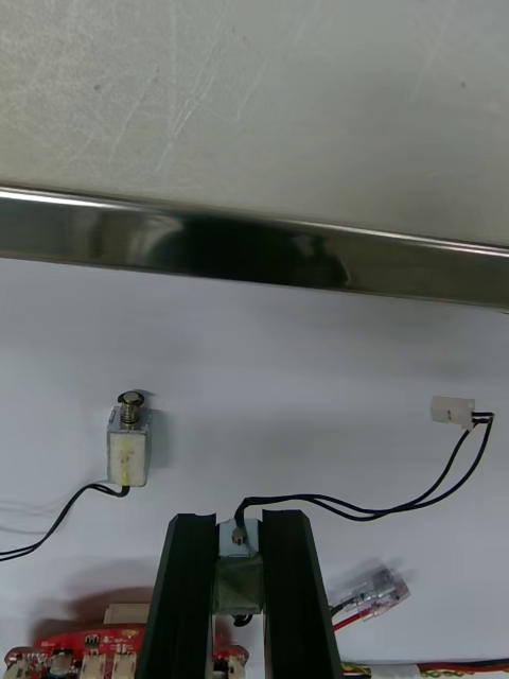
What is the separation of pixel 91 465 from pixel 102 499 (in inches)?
0.58

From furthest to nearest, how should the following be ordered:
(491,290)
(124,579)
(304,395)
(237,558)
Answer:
(124,579)
(304,395)
(237,558)
(491,290)

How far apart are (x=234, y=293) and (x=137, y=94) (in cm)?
4.8

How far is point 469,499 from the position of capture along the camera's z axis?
0.145 meters

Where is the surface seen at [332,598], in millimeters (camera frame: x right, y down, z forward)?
(36, 109, 167)

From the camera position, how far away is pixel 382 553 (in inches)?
6.12

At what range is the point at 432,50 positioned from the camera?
0.087 meters

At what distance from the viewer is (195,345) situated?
0.110 metres

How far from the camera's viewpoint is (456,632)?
18.5 cm

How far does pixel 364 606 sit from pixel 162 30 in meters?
0.198

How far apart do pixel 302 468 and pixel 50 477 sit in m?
0.078

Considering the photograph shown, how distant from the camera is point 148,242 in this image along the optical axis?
0.229 ft

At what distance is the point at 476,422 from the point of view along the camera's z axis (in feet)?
0.419

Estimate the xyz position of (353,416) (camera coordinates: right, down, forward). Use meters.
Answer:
(0.033, 0.026, 0.124)

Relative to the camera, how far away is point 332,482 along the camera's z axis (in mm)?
136

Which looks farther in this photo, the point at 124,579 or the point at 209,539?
the point at 124,579

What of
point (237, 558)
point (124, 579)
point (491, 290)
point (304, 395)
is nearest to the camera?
point (491, 290)

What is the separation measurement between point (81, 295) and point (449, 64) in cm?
9.7

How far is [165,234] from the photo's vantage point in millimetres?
69

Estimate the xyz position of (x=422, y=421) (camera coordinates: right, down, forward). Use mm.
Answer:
(54, 28, 127)

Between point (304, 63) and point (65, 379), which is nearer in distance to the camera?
point (304, 63)

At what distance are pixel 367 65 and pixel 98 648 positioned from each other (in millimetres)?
197
